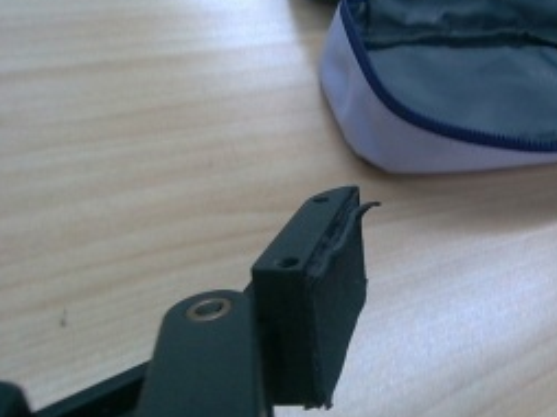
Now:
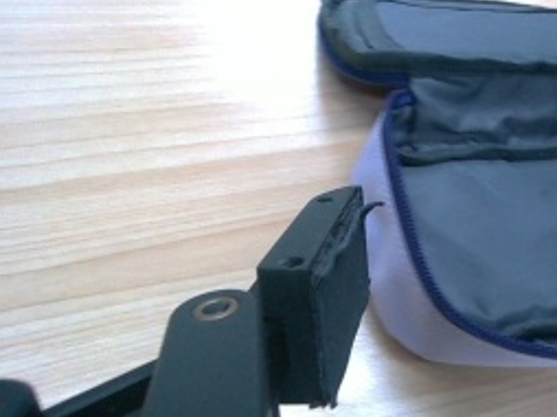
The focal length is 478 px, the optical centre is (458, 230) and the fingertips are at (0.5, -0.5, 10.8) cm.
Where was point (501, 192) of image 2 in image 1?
[445, 67]
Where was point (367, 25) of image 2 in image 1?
out of view
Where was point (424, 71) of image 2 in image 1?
out of view
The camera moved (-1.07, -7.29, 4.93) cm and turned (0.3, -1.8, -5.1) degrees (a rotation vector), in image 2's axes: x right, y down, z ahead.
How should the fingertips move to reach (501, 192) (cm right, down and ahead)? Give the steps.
Match in image 1: (445, 67)
Lens distortion: small
Without the rotation = (445, 67) rotated by (-0.3, 1.8, 5.1) degrees = (474, 70)
Shift in y = 70 - 192 = -122 px
Pixels from centre = 70 - 230 = -160 px
Depth = (focal length * move down - pixels from centre * move ahead) / shift = (478 * (-7.29) - (-160) * 4.93) / (-122) = (-3484.62 - (-788.8)) / (-122) = -2695.82 / (-122) = 22.1 cm
Right of the camera = (x - centre x) * depth / focal length = (501 - 458) * 22.1 / 478 = 2.0 cm
Down from the camera = (y - centre y) * depth / focal length = (192 - 230) * 22.1 / 478 = -1.8 cm
From the fingertips = (right, down, depth) - fingertips = (2.0, -1.8, 22.1) - (0.5, -0.5, 10.8) = (1.5, -1.3, 11.3) cm
Would the fingertips close on that exact spot? no
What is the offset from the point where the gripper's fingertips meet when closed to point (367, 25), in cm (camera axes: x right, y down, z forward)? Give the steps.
Match in image 1: out of view, so can't triangulate
Depth ≈ 22.3 cm
Right of the camera = (x - centre x) * depth / focal length = (367 - 458) * 22.3 / 478 = -4.2 cm
Down from the camera = (y - centre y) * depth / focal length = (25 - 230) * 22.3 / 478 = -9.6 cm
From the fingertips = (right, down, depth) - fingertips = (-4.2, -9.6, 22.3) - (0.5, -0.5, 10.8) = (-4.7, -9.1, 11.5) cm
Would the fingertips close on that exact spot? no
